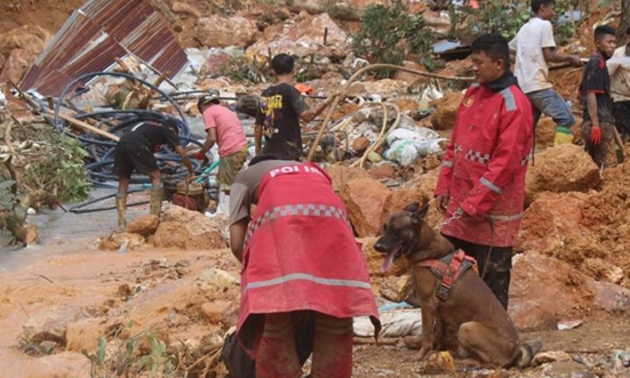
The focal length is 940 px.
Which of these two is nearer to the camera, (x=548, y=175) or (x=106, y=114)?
(x=548, y=175)

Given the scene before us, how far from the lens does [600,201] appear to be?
7.48 m

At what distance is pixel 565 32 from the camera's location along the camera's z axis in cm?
1627

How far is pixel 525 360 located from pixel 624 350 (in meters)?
0.55

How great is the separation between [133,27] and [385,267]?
1395cm

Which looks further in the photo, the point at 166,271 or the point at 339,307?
the point at 166,271

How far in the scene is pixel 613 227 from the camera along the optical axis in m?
7.22

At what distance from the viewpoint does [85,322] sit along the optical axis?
653 cm

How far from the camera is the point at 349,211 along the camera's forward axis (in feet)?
27.5

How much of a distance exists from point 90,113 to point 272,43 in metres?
10.8

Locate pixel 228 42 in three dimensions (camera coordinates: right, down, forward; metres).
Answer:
(-2.28, -3.85, 24.80)

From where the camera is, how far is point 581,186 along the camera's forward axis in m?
7.89

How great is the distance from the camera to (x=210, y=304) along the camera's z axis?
6289 millimetres

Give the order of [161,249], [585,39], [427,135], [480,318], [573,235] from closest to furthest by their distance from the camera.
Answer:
[480,318], [573,235], [161,249], [427,135], [585,39]

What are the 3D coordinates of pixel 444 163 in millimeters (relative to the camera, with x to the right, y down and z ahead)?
(785, -153, 5667)

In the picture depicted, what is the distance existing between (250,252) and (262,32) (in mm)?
22265

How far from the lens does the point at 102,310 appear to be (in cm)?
699

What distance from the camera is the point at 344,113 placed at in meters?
14.2

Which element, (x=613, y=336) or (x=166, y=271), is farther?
(x=166, y=271)

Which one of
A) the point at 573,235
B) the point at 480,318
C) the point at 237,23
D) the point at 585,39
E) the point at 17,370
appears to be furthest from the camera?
the point at 237,23

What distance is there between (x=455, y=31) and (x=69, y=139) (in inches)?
340

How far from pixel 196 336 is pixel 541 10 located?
13.2 feet

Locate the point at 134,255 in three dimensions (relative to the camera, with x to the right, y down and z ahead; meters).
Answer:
(-1.72, 0.63, 8.96)
